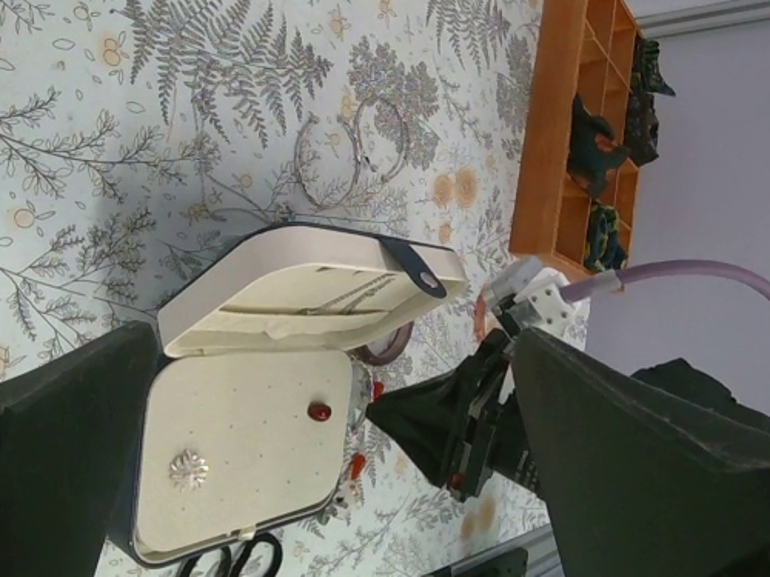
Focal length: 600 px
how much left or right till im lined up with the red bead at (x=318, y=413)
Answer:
Probably 1.0 cm left.
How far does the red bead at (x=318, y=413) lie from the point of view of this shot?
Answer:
Its depth is about 37.8 cm.
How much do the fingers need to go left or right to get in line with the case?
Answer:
It's 4.2 cm left.
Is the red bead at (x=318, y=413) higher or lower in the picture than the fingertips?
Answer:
The red bead at (x=318, y=413) is lower in the picture.
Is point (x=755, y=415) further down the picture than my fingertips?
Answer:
Yes.
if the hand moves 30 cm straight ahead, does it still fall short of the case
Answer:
no
